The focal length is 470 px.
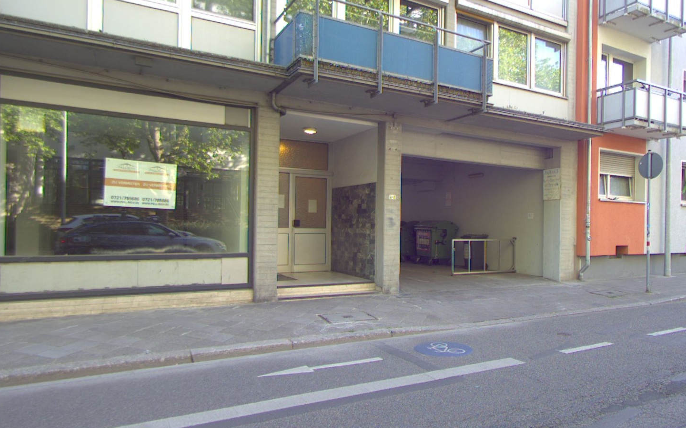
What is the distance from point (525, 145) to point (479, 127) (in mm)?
2183

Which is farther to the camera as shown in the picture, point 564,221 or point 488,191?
point 488,191

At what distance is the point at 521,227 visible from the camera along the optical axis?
13.0m

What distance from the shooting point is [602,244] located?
1222 centimetres

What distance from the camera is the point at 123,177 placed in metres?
7.58

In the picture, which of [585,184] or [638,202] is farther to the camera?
[638,202]

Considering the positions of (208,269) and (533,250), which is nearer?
(208,269)

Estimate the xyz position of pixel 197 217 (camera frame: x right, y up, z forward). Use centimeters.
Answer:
(-396, -10, 1329)

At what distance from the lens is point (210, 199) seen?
1164cm

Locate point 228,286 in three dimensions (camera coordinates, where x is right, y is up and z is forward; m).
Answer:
(-1.93, -1.19, 8.17)

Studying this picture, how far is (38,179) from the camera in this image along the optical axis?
11.8m

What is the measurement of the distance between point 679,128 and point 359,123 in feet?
29.5

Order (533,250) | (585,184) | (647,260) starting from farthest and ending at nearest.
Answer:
(647,260)
(533,250)
(585,184)

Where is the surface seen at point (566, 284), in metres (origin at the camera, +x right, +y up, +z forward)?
(5.41, -1.63, 10.92)

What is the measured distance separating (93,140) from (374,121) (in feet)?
26.3

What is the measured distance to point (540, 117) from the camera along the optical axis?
1008cm

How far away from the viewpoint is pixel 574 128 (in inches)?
421

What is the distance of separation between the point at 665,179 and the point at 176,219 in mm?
16478

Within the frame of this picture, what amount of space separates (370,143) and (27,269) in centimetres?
615

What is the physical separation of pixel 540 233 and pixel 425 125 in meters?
4.68

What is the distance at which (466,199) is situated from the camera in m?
15.1

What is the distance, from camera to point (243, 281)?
8.28 meters

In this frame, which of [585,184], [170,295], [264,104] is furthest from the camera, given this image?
[585,184]
